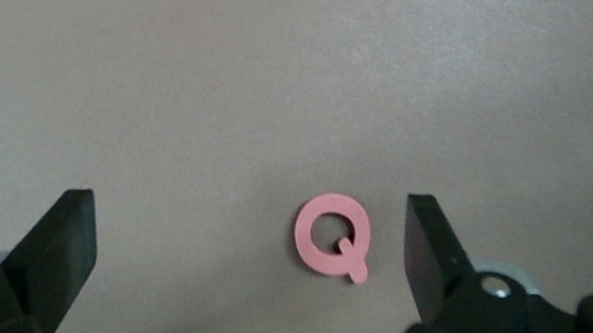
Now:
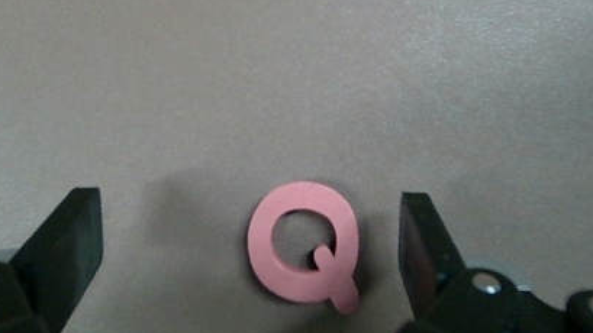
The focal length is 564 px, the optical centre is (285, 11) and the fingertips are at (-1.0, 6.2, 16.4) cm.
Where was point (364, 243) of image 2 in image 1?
[373, 238]
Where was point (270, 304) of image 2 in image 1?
[308, 276]
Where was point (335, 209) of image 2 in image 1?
[356, 213]
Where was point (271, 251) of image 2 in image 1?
[310, 239]
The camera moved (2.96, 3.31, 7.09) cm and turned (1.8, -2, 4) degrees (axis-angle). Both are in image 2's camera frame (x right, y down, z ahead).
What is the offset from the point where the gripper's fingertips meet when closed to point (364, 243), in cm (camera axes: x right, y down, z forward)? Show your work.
In image 1: (373, 238)
Lens distortion: small
Corrected for the turn = (373, 238) rotated by (-1.8, 2, -4) degrees = (411, 253)
Disparity in x = 411 − 364 = 47 px
Pixels from centre = 411 − 285 = 126 px
Depth = (focal length × move right − pixels from centre × move ahead) / disparity = (564 × 2.96 − 126 × 7.09) / 47 = (1669.44 − 893.34) / 47 = 776.1 / 47 = 16.5 cm
Right of the camera = (x − centre x) × depth / focal length = (364 − 285) × 16.5 / 564 = 2.3 cm
Down from the camera = (y − centre y) × depth / focal length = (243 − 11) × 16.5 / 564 = 6.8 cm
Offset = (right, down, depth) − fingertips = (2.3, 6.8, 16.5) − (-1.0, 6.2, 16.4) = (3.3, 0.6, 0.1) cm
Between the fingers? maybe
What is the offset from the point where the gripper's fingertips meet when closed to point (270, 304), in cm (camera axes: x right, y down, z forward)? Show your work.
In image 1: (308, 276)
Lens distortion: small
Corrected for the turn = (308, 276) rotated by (-1.8, 2, -4) degrees = (348, 296)
Disparity in x = 348 − 270 = 78 px
Pixels from centre = 348 − 285 = 63 px
Depth = (focal length × move right − pixels from centre × move ahead) / disparity = (564 × 2.96 − 63 × 7.09) / 78 = (1669.44 − 446.67) / 78 = 1222.77 / 78 = 15.7 cm
Right of the camera = (x − centre x) × depth / focal length = (270 − 285) × 15.7 / 564 = -0.4 cm
Down from the camera = (y − centre y) × depth / focal length = (304 − 11) × 15.7 / 564 = 8.2 cm
Offset = (right, down, depth) − fingertips = (-0.4, 8.2, 15.7) − (-1.0, 6.2, 16.4) = (0.6, 2.0, -0.7) cm
Between the fingers? no
